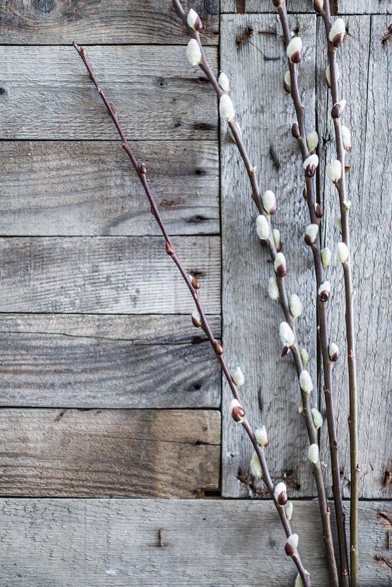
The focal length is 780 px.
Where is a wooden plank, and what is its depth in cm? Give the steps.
Location: (252, 258)
Opposite edges: (259, 486), (263, 18)
Size in the image = √((263 − 259)² + (486 − 18)²) = 468 px
Actual size ≈ 51.6 cm
Distance from the camera = focal length × actual size / size in the image = 780 × 51.6 / 468 = 86.0 cm
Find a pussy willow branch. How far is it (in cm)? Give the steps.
Location: (349, 304)
Opposite edges: (328, 0), (357, 583)
Size in the image = √((357 − 328)² + (583 − 0)²) = 584 px
Actual size ≈ 60.3 cm
Distance from the camera = focal length × actual size / size in the image = 780 × 60.3 / 584 = 80.5 cm
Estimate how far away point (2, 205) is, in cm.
87.1
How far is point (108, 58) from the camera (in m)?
0.86
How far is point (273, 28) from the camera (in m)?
0.85
